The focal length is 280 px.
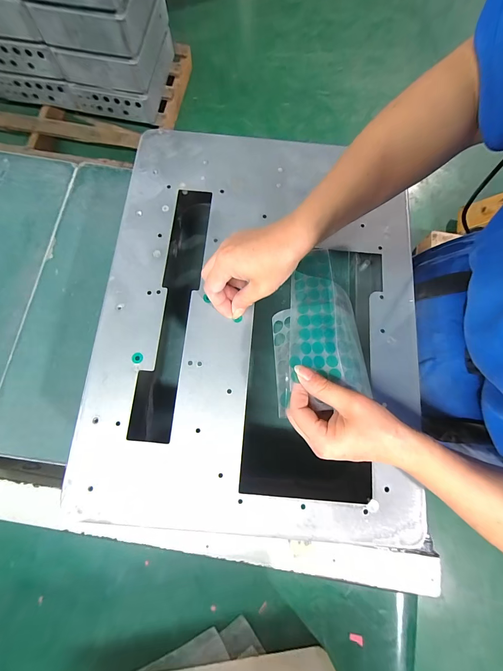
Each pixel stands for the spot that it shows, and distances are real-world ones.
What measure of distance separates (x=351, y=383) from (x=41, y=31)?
1.592 metres

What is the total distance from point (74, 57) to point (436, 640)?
101.59 inches

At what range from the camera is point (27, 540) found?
36.4cm

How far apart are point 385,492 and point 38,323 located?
0.512 m

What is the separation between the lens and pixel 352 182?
23.8 centimetres

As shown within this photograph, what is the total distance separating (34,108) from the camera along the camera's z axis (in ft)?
4.304

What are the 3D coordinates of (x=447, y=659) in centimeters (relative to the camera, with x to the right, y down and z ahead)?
(70.2, 116.0, 100.3)

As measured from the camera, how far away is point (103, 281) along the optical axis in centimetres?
46.6

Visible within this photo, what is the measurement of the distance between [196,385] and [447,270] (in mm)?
336

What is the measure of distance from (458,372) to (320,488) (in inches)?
7.90

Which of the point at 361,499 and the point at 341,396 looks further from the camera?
the point at 361,499

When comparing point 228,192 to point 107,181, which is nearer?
point 228,192

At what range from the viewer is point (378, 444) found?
0.706 ft

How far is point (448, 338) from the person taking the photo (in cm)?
32.5

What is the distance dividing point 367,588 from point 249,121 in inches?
70.37

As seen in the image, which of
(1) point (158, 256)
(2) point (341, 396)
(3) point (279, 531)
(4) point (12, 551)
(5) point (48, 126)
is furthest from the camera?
(5) point (48, 126)

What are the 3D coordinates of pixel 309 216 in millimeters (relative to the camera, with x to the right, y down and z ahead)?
(50, -103, 244)

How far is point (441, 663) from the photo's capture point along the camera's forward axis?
0.998m

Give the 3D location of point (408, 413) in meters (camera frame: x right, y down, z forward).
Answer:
(0.161, 0.080, 0.287)

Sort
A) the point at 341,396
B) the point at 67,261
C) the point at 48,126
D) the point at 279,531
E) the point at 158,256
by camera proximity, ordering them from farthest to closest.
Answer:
the point at 48,126 > the point at 67,261 > the point at 158,256 > the point at 279,531 > the point at 341,396

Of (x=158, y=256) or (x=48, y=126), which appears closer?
(x=158, y=256)

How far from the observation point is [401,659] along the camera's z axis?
35.2cm

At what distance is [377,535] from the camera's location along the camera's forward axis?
263mm
